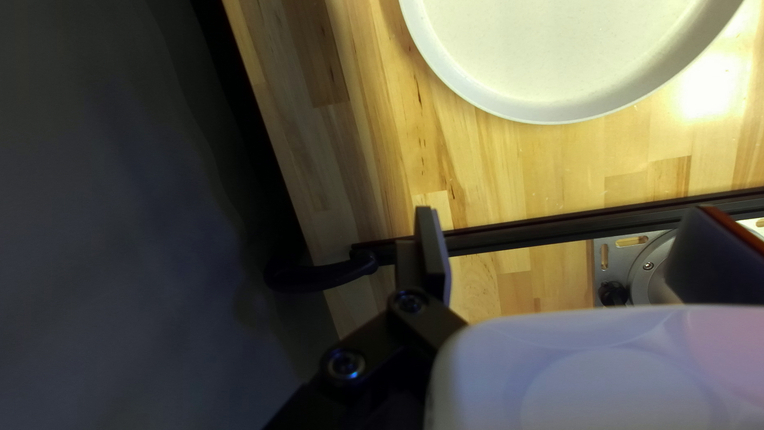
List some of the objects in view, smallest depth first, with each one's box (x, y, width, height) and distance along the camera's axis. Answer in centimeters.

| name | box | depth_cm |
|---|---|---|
| white round plate | [400, 0, 342, 124] | 34.1 |
| black metal rail | [352, 187, 412, 78] | 37.2 |

